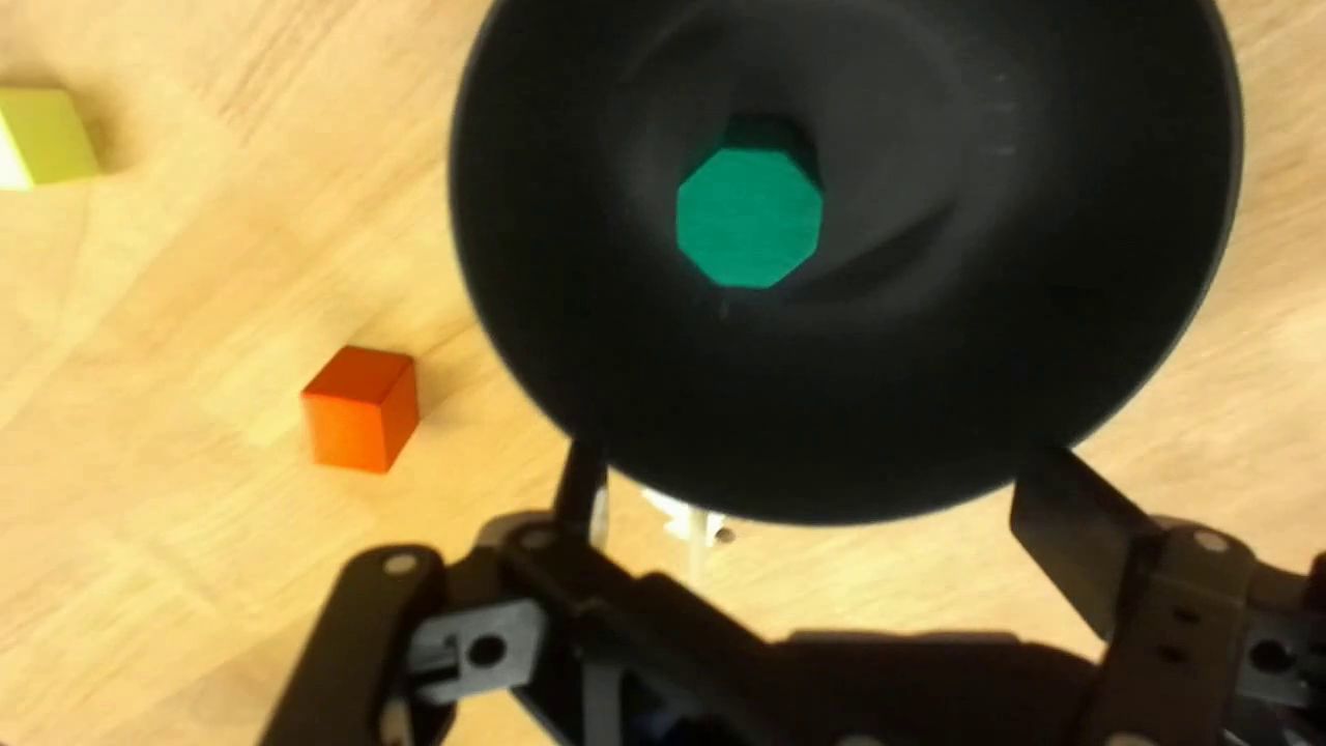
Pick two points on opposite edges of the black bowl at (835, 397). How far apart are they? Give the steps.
Actual size: about 16.9 cm
Edge pixels: (462, 262), (1217, 262)
Apparent size = 1217 - 462 = 755 px
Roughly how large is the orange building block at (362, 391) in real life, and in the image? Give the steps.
Actual size: about 4.3 cm
Edge pixels: (350, 467), (369, 349)
Apparent size = sqrt((369 - 350)^2 + (467 - 349)^2) = 120 px
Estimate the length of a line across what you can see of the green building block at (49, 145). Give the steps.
Actual size: about 2.8 cm
Edge pixels: (49, 90), (49, 183)
Apparent size = 183 - 90 = 93 px
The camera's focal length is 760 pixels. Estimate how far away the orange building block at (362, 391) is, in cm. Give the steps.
Distance = focal length * actual size / apparent size = 760 * 4.3 / 120 = 27.2 cm
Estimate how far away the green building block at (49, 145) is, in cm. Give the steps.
Distance = focal length * actual size / apparent size = 760 * 2.8 / 93 = 22.9 cm
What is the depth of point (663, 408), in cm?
23.1
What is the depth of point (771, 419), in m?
0.240
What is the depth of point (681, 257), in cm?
24.4
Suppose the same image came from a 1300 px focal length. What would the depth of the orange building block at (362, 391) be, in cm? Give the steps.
Distance = focal length * actual size / apparent size = 1300 * 4.3 / 120 = 46.6 cm
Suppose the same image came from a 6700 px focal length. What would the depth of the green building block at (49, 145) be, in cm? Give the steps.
Distance = focal length * actual size / apparent size = 6700 * 2.8 / 93 = 201.7 cm
